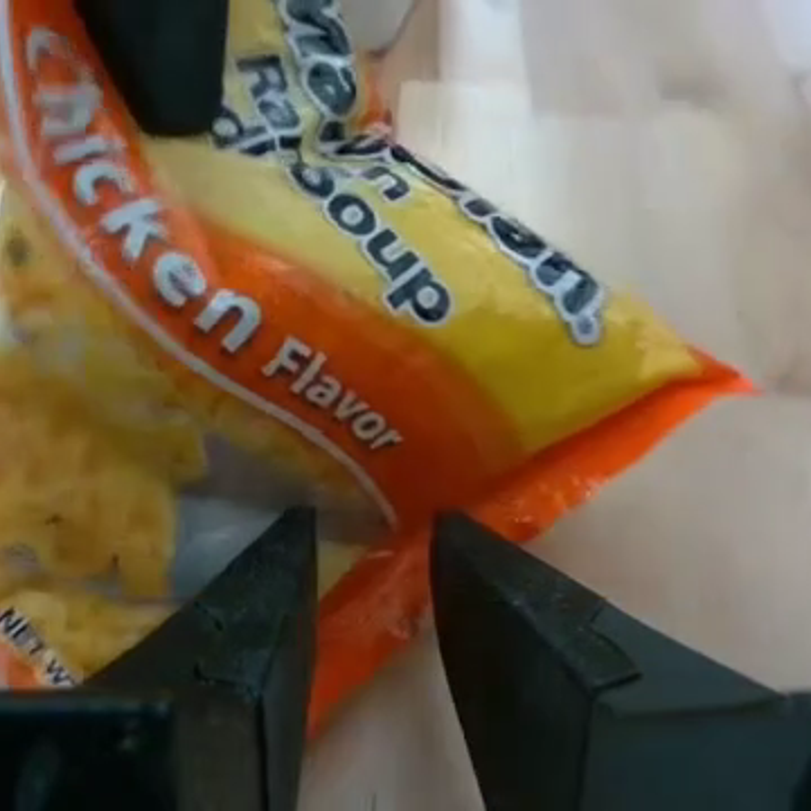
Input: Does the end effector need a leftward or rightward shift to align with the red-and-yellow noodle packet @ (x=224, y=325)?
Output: left
